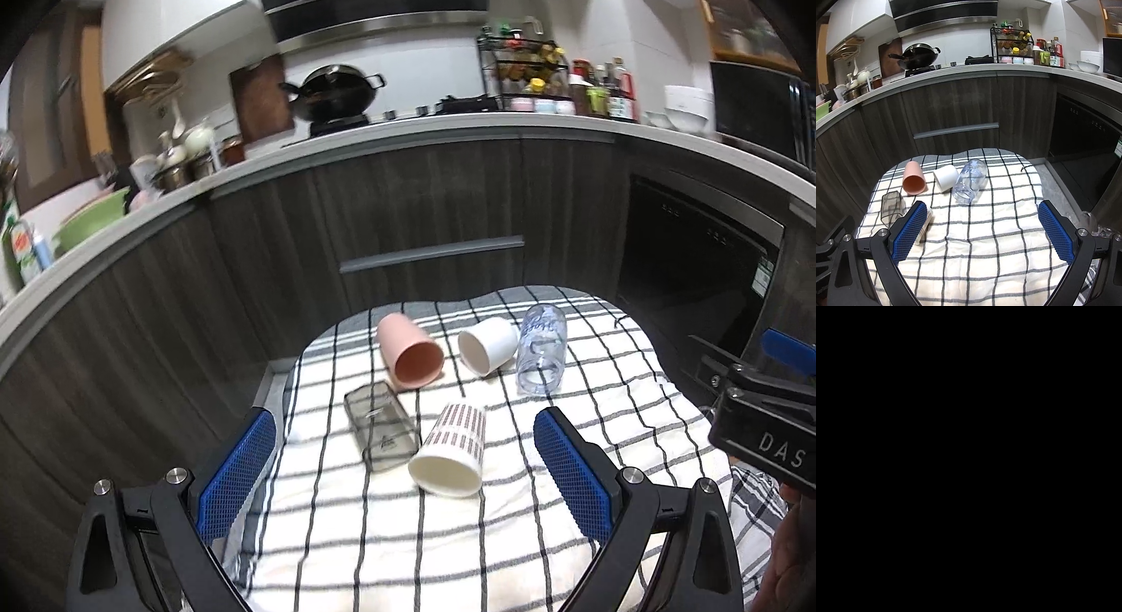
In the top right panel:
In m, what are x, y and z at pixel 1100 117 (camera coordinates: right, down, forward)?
(0.587, -0.177, 0.440)

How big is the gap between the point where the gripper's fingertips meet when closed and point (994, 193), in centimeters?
28.8

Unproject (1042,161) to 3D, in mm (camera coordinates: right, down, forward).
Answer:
(627, 65, 1134)

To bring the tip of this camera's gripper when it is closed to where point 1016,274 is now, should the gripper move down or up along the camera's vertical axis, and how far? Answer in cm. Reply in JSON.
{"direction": "down", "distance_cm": 19.3}

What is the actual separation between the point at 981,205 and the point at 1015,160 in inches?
8.97

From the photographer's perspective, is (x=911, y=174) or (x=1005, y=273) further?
(x=911, y=174)

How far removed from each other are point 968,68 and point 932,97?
0.278m

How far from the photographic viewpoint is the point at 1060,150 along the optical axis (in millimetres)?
862

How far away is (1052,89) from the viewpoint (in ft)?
2.621

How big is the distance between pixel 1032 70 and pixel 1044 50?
0.438 m

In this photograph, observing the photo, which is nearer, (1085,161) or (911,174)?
(911,174)

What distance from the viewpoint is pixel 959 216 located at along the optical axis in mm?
348

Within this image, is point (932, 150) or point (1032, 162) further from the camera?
point (1032, 162)

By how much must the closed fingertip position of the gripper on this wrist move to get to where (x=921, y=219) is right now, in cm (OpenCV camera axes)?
(-5.1, 0.6, -2.7)

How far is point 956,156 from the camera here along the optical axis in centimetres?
57.5

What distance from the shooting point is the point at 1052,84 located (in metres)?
0.779

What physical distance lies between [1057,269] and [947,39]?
1.630 meters

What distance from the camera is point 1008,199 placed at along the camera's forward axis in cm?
37.1

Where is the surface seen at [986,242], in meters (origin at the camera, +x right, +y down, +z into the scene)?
(0.034, 0.198, 0.274)

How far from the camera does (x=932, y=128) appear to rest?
0.950m

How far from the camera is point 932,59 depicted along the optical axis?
920 mm

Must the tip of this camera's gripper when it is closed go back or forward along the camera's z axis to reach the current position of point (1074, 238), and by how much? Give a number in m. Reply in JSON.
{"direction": "back", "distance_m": 0.073}

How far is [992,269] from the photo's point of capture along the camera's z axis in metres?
0.218

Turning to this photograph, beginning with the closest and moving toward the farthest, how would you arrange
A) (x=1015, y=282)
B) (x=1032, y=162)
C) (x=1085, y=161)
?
(x=1015, y=282) → (x=1085, y=161) → (x=1032, y=162)

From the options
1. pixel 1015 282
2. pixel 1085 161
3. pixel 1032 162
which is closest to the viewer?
pixel 1015 282

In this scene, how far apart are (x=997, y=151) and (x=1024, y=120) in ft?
1.642

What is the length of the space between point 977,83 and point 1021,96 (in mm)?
294
